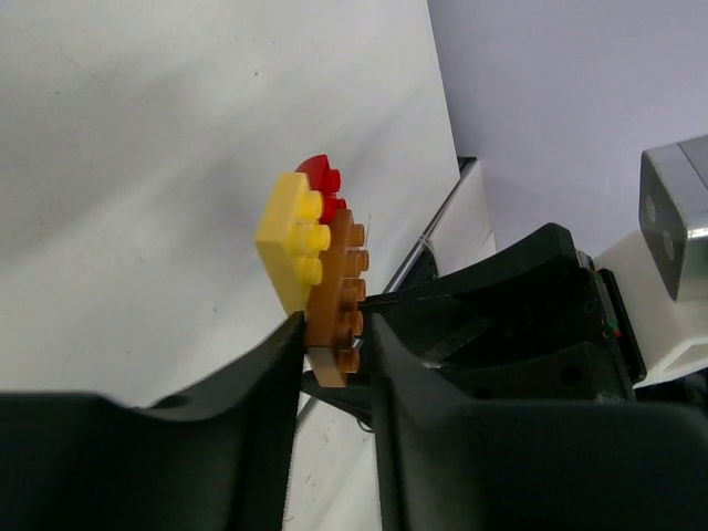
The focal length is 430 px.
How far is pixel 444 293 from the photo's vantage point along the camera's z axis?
0.625ft

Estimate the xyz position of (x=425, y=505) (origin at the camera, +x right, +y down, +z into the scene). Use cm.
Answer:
(0.9, 2.9, 5.2)

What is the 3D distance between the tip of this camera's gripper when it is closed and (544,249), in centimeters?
9.1

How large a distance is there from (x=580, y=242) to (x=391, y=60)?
38.7 centimetres

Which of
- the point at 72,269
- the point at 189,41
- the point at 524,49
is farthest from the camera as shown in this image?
the point at 524,49

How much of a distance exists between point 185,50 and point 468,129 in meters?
0.43

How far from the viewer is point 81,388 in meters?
0.22

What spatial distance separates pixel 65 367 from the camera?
0.711 ft

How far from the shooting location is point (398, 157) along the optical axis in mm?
459

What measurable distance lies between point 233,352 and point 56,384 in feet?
0.37

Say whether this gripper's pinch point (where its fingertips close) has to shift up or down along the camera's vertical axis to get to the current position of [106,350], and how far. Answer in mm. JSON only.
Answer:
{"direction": "down", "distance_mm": 27}

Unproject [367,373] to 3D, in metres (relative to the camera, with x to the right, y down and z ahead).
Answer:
(0.006, 0.043, 0.177)

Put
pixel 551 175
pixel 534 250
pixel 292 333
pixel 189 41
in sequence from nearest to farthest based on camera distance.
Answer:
1. pixel 292 333
2. pixel 534 250
3. pixel 189 41
4. pixel 551 175

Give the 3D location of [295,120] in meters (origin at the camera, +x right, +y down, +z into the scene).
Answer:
(-0.043, -0.113, 0.328)

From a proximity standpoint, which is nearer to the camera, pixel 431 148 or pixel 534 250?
pixel 534 250

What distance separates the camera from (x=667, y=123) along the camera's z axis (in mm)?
463

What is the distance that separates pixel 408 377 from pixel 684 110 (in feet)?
1.73

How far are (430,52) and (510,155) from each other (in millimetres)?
181

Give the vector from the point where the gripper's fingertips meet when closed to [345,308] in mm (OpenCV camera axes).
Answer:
(3, -3, 7)

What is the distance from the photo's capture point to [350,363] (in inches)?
6.06

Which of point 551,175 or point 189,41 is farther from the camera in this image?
point 551,175

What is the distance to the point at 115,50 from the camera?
0.22m

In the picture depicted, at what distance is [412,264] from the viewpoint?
0.50 meters

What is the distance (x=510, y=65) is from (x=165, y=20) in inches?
15.97

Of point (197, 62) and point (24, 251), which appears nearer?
point (24, 251)

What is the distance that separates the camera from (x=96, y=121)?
21.5 centimetres

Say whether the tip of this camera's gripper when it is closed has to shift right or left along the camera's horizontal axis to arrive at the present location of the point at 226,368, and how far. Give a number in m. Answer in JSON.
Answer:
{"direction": "left", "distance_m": 0.022}
